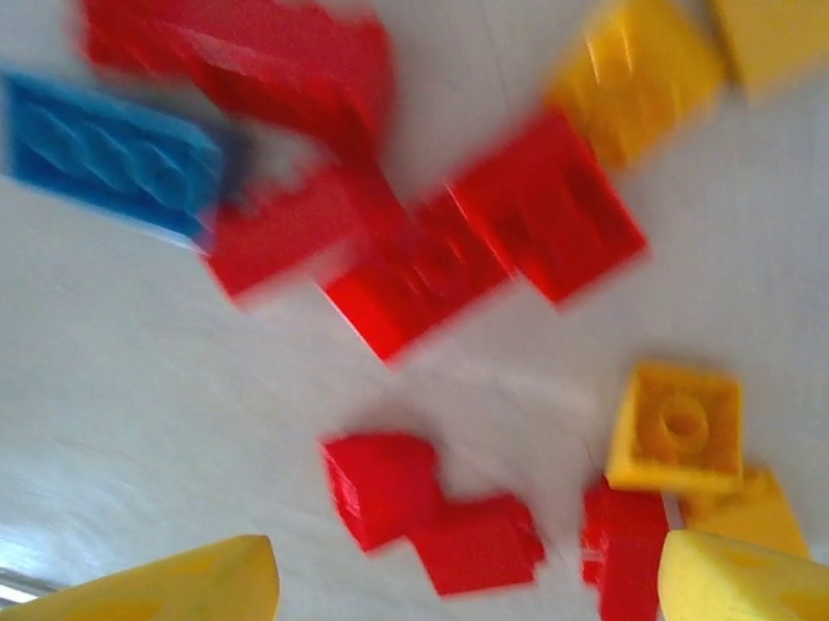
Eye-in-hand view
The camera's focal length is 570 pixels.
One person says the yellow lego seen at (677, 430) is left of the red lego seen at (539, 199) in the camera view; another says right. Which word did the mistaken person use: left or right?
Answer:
Left
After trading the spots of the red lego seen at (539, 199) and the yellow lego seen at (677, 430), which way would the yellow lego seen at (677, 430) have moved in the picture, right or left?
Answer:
Left
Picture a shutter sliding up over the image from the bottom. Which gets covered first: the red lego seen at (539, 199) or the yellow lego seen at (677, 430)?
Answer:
The yellow lego
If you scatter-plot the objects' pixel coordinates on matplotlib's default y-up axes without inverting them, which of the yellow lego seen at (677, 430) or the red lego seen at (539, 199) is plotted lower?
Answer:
The red lego
